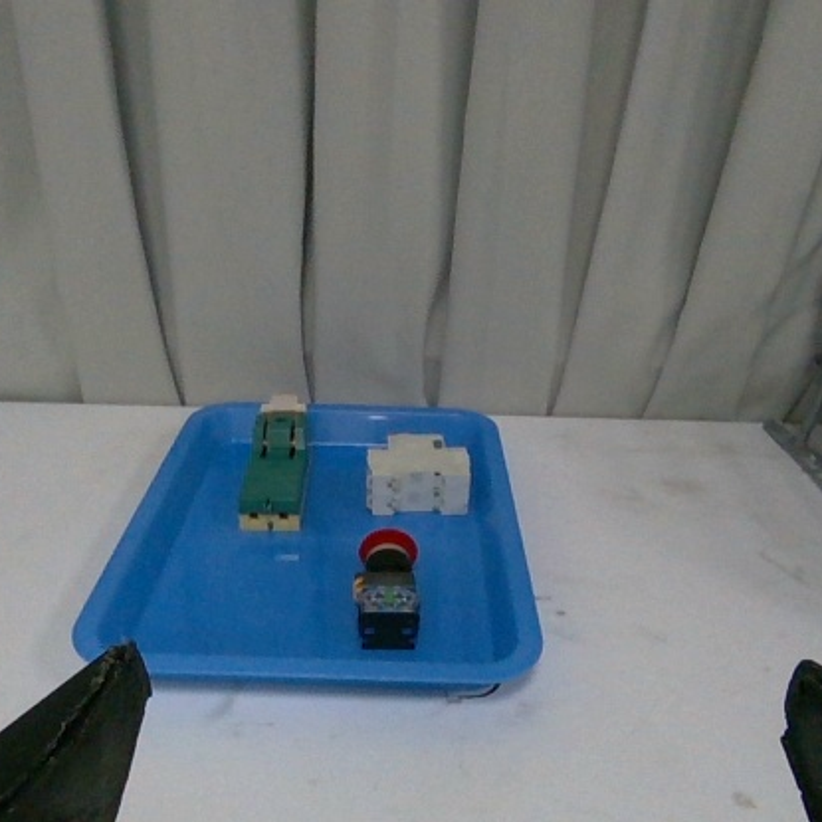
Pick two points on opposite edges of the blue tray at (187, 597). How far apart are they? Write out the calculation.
Physical size ≈ 26.0 cm
Opposite edges: (124, 535), (525, 554)
Size in pixels = sqrt((525 - 124)^2 + (554 - 535)^2) = 401 px
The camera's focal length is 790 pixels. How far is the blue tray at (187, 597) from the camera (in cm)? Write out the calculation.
Depth = focal length * physical size / size in pixels = 790 * 26.0 / 401 = 51.2 cm
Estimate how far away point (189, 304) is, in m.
0.666
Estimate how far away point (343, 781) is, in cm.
39.3
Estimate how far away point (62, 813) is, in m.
0.080
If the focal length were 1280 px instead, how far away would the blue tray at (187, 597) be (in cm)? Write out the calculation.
Depth = focal length * physical size / size in pixels = 1280 * 26.0 / 401 = 83.0 cm
